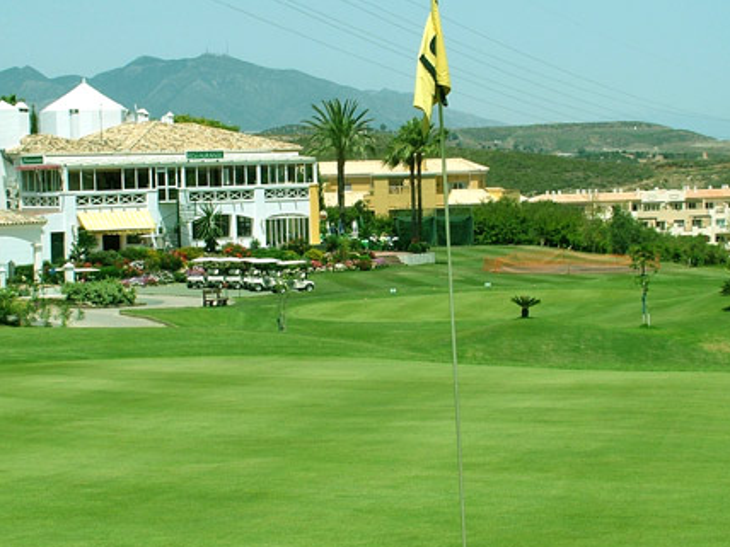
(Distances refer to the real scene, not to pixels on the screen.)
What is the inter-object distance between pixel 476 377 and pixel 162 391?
276 inches

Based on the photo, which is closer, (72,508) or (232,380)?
(72,508)

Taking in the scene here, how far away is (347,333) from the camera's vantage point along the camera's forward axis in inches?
1936

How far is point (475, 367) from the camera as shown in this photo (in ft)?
104

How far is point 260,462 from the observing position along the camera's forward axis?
1651cm

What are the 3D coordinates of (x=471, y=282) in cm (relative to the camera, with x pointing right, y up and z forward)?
(656, -53, 7953)

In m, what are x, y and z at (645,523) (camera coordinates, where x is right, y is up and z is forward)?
(2.79, -2.49, 12.81)

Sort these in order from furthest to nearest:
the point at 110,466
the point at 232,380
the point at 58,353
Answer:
1. the point at 58,353
2. the point at 232,380
3. the point at 110,466

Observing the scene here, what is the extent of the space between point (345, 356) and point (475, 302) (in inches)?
1111

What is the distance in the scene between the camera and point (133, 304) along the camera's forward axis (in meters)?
63.8

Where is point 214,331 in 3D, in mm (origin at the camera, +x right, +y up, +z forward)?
(-4704, -1809, 40104)

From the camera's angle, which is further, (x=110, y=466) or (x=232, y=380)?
(x=232, y=380)

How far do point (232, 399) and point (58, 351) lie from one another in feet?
36.7

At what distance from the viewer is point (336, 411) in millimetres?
21482

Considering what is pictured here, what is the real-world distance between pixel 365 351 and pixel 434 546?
23576 millimetres

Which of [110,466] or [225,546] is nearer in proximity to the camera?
[225,546]

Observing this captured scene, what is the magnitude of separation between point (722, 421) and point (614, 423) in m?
1.71

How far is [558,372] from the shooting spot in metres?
30.1

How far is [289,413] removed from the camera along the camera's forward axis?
21238mm

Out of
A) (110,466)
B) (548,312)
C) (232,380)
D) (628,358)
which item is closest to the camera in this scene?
(110,466)

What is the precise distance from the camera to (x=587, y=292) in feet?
207

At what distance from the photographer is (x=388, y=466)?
53.2 ft

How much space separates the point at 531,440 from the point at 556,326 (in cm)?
2893
